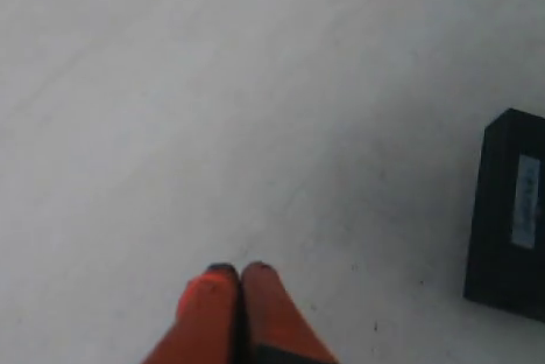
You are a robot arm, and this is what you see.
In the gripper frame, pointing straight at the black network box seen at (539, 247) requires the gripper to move down.
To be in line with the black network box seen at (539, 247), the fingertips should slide 12 centimeters to the right.
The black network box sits 23 centimeters from the camera.
